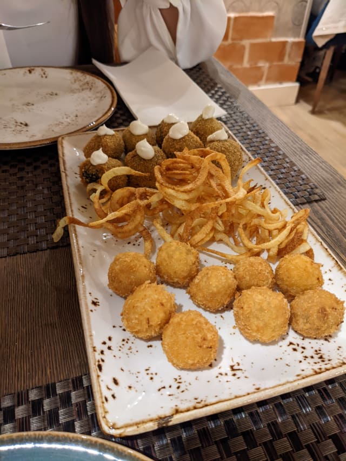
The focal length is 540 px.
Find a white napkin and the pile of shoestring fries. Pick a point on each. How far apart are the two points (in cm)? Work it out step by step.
White napkin: at (157, 88), depth ≈ 68.1 cm
Pile of shoestring fries: at (200, 209), depth ≈ 46.2 cm
Offset in the image plane ≈ 16.6 cm
Depth offset = 68.1 - 46.2 = 21.9 cm
Distance = √(offset in the image plane² + depth offset²) = √(16.6² + 21.9²) = 27.5 cm
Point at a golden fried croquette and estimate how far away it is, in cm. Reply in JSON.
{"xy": [190, 340], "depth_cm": 37.9}
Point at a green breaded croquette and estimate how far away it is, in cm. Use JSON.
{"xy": [99, 171], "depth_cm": 49.6}
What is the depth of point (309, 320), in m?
0.394
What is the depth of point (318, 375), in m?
0.372
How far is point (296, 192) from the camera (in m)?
0.533
